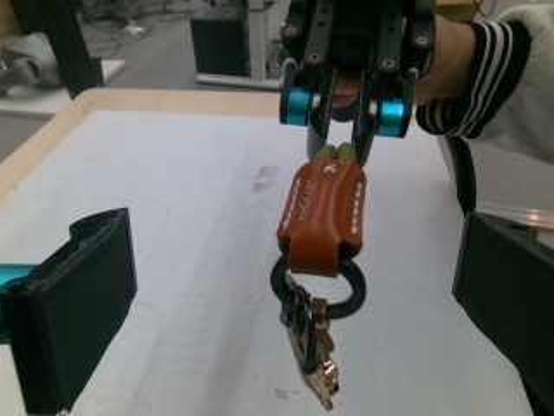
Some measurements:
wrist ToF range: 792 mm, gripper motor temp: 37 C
Prompt: What's the orange-brown leather sleeve @ (322, 212)'s width? [millimetres] Roughly is fine.
Response: ~22 mm

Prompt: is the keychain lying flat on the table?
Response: No, it's hanging in the air.

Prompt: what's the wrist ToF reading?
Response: 792 mm

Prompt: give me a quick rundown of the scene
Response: A black gripper with teal joints is holding a brown leather key fob with a black ring and a metal clasp over a white tabletop. A person's arm in a light sleeve with a striped black cuff is reaching in from the right. Two dark gripper fingers frame the left and right edges, and there's cluttered floor and equipment in the background.

Prompt: How far away from the viewer does the brass clip @ (314, 352) sit? [millimetres] Roughly is fine.
Response: ~107 mm

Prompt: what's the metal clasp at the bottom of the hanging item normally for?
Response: Clipping onto keys, a bag or a belt loop.

